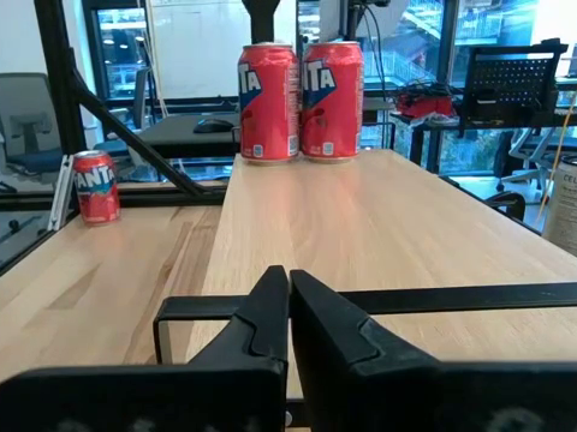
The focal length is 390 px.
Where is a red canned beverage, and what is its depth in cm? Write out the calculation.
Pixel: (332, 67)
Endpoints: (331, 160), (333, 42)
Size in the image = √((333 − 331)² + (160 − 42)²) = 118 px
Actual size ≈ 11.8 cm
Distance = focal length × actual size / size in the image = 390 × 11.8 / 118 = 39.0 cm
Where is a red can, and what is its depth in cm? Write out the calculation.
Pixel: (95, 184)
Endpoints: (91, 150), (101, 222)
Size in the image = √((101 − 91)² + (222 − 150)²) = 73 px
Actual size ≈ 12.9 cm
Distance = focal length × actual size / size in the image = 390 × 12.9 / 73 = 68.9 cm
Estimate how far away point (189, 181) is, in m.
0.781
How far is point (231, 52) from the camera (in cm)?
318.4
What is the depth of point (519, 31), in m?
3.046
